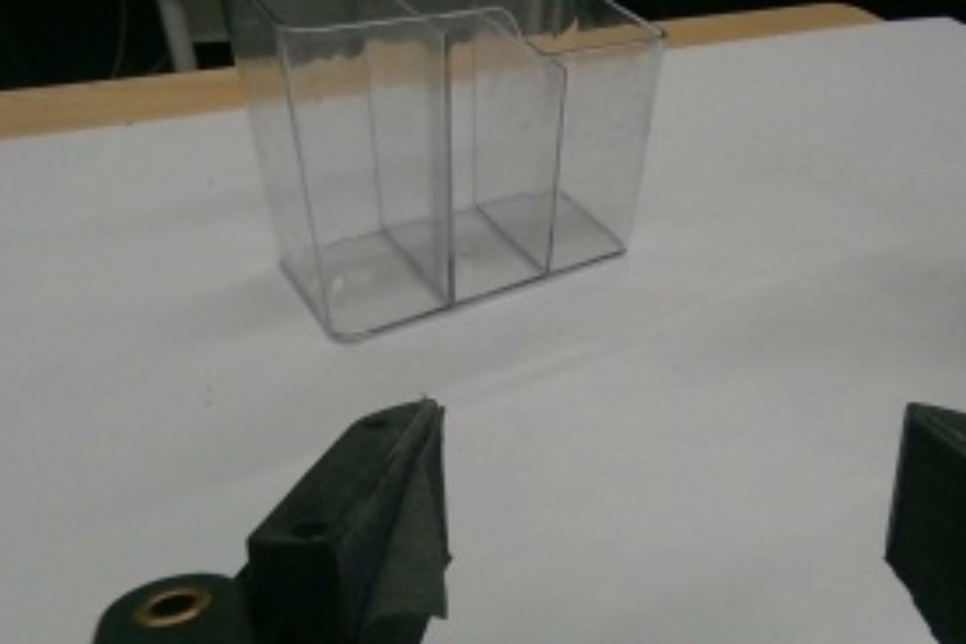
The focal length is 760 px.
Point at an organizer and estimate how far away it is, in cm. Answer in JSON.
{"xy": [453, 113], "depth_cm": 22.3}
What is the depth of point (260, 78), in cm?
21.2
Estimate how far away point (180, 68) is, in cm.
142.0
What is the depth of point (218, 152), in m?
0.33
